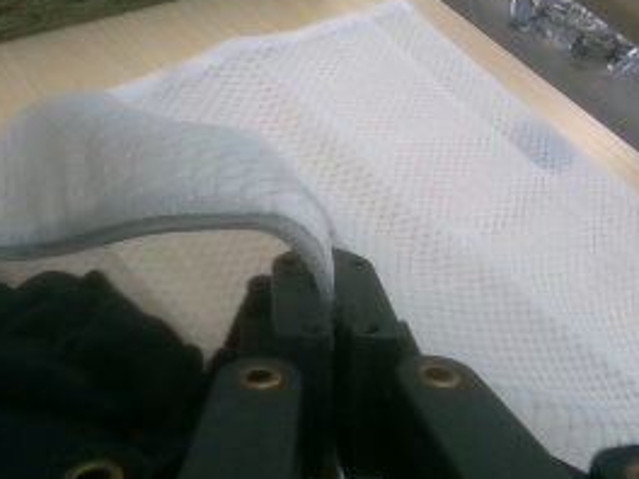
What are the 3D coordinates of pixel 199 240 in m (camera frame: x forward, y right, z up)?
(0.251, -0.058, -0.001)

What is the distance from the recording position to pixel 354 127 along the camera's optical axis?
341 mm

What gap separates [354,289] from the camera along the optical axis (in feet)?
0.308

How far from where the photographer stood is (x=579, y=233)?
353 millimetres

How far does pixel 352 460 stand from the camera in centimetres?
7.9

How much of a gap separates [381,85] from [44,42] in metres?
0.220

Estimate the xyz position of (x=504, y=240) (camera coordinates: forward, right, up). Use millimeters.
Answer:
(326, 109, -1)

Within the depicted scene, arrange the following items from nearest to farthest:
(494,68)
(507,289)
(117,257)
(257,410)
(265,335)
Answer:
(257,410)
(265,335)
(117,257)
(507,289)
(494,68)

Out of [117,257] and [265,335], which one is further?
[117,257]

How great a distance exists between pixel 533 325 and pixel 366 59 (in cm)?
21.6

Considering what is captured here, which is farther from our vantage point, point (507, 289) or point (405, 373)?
point (507, 289)

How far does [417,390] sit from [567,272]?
294 mm

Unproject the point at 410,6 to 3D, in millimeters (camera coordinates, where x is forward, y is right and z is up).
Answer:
(454, 75, 195)

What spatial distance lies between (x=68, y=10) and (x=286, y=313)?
30.8 centimetres

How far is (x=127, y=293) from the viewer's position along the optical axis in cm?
22.6

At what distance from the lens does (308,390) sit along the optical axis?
7.8 cm

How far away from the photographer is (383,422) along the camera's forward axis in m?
0.075

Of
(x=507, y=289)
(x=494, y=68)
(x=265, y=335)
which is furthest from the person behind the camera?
(x=494, y=68)

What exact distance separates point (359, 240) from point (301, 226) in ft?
0.608

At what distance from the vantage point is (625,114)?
1856 mm

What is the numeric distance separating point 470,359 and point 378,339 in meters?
0.206

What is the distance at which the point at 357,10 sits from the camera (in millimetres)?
427
